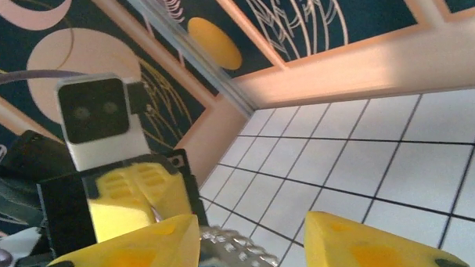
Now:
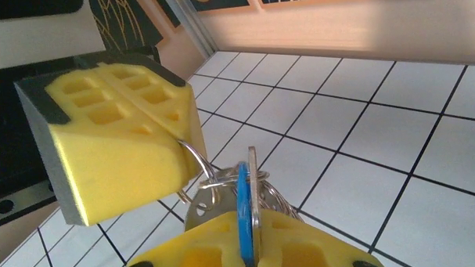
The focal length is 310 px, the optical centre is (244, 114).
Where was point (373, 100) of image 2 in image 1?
[404, 138]
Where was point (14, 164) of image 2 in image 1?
moved
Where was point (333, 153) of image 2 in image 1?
[370, 199]
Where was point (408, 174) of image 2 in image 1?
[448, 215]
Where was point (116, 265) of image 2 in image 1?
out of view
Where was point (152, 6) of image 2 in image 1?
[192, 83]
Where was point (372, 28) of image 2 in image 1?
[390, 66]
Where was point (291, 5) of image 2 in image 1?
[310, 59]
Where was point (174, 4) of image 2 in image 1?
[211, 76]
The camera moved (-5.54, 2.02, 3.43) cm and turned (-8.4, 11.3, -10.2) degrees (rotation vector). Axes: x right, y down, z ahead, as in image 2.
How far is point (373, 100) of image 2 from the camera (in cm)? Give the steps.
Same point in image 1: (404, 138)
Lens distortion: small
Corrected for the turn = (404, 138) rotated by (8.4, -11.3, 10.2) degrees = (330, 113)
Disparity in x = 330 − 373 = -43 px
Pixels from centre = 330 − 244 = 86 px
Depth = (focal length × move right − pixels from centre × move ahead) ÷ disparity = (310 × (-5.54) − 86 × 3.43) ÷ (-43) = (-1717.4 − 294.98) ÷ (-43) = -2012.38 ÷ (-43) = 46.8 cm
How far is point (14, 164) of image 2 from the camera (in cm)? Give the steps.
Same point in image 1: it moved, so can't triangulate
Depth ≈ 12.9 cm
